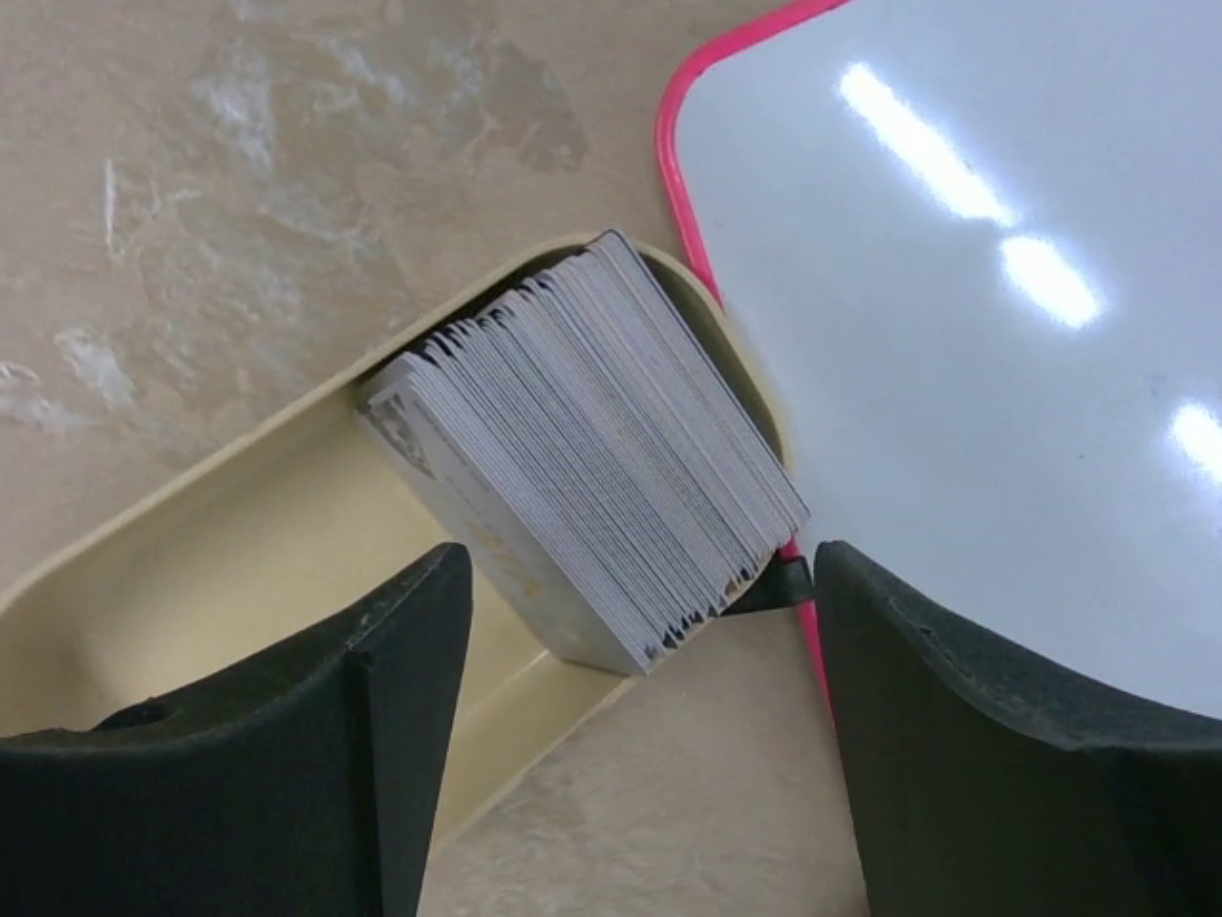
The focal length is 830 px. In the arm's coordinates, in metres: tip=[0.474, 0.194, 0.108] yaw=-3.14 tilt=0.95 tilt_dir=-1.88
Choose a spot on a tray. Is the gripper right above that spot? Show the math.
Tray: at (151, 574)
Spot straight below the gripper: (577, 539)
Error right in the picture ~ -0.091 m
Error up in the picture ~ -0.011 m
Picture right, in the arm's axes = (cos(yaw), sin(yaw)) = (cos(-3.14), sin(-3.14)) = (-1.000, -0.002)
Picture up, in the arm's axes = (-sin(yaw), cos(yaw)) = (0.002, -1.000)
Move = error right * picture right + error up * picture up = -0.091 * (-1.000, -0.002) + (-0.011) * (0.002, -1.000) = (0.091, 0.011) m
New position = tip + move = (0.474, 0.194) + (0.091, 0.011) = (0.565, 0.205) m
Distance to move = sqrt(0.091**2 + 0.011**2) = 0.092 m
Lined up (within 0.02 m)? 0.092 >= 0.02, so no
